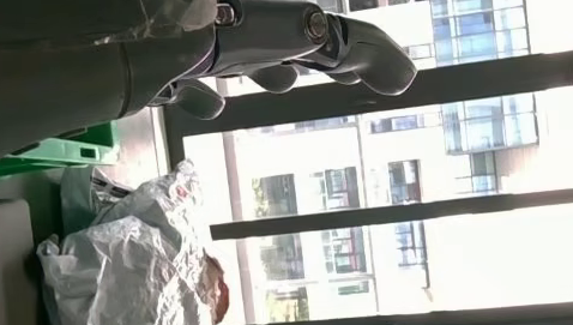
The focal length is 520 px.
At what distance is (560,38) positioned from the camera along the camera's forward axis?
1536mm

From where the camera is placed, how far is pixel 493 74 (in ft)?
5.102

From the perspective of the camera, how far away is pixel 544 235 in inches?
60.10

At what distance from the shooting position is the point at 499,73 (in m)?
1.551
